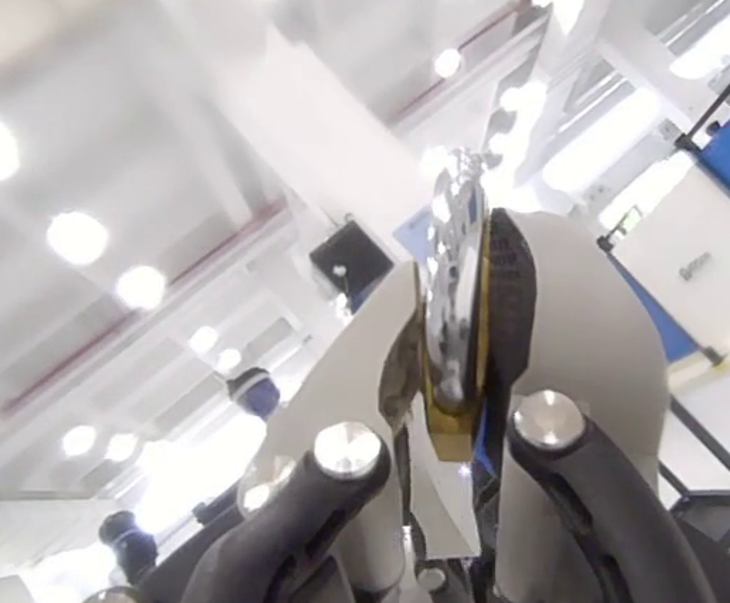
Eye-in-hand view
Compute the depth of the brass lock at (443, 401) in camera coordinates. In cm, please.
11 centimeters
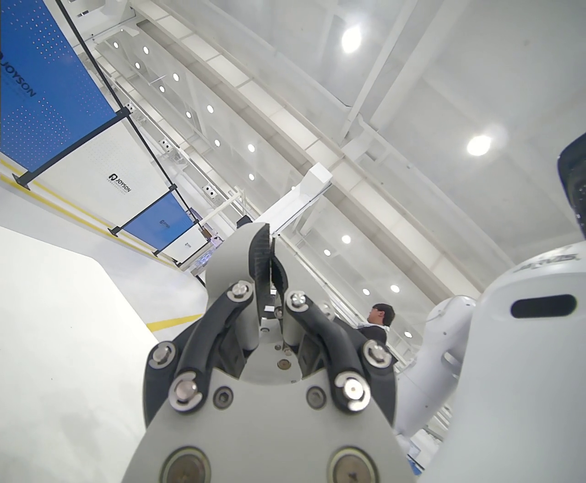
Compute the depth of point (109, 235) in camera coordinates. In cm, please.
284 centimeters
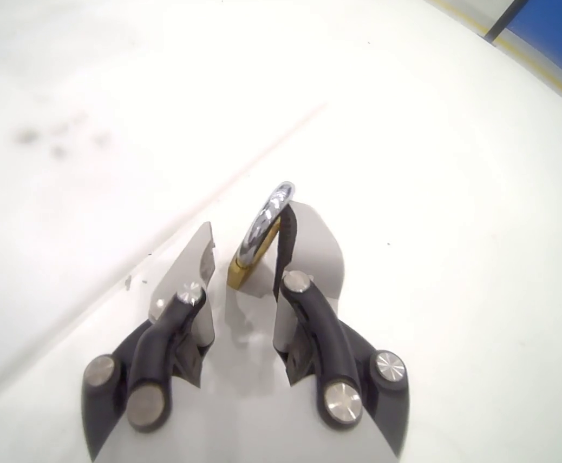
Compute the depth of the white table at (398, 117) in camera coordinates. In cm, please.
22 centimeters
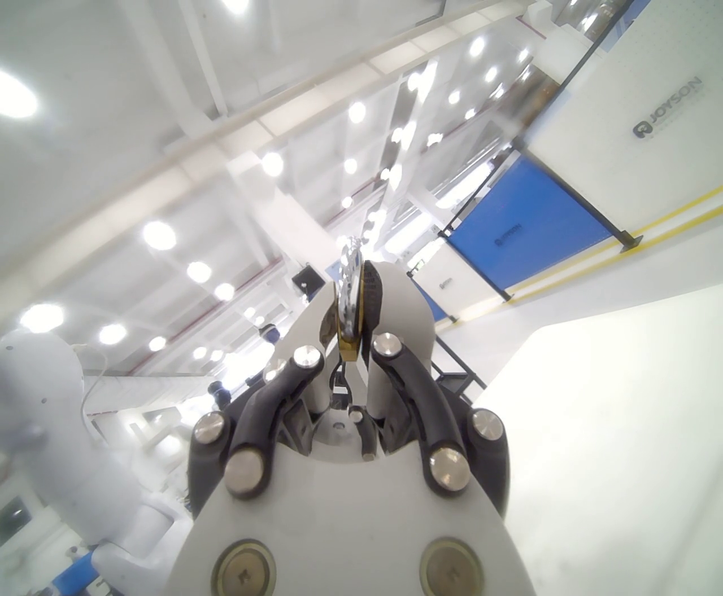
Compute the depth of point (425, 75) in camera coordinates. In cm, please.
333 centimeters
